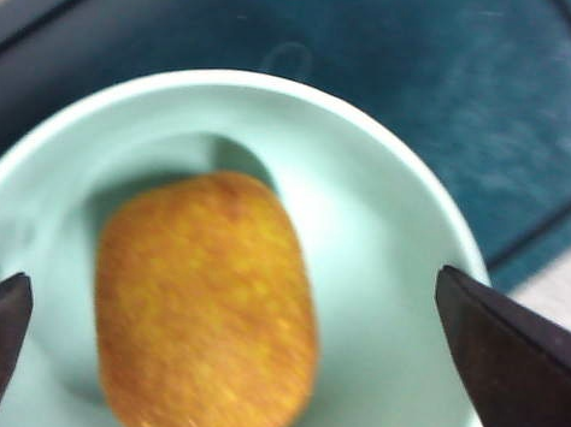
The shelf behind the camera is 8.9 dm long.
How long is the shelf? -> The shelf is 8.9 dm long.
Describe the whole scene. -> A rounded orange-brown item sits inside a pale mint-green bowl. The bowl is above a dark teal surface, and dark gripper fingers show at the left and right edges. The image is somewhat blurry.
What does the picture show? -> It shows a close-up of a rounded orange-brown item in a pale green bowl, with dark gripper fingers at the edges.
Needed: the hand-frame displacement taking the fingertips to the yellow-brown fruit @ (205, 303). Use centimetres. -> left: 0.8 centimeters, down: 0.5 centimeters, forward: 0.0 centimeters
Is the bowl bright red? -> No, it's pale mint green.
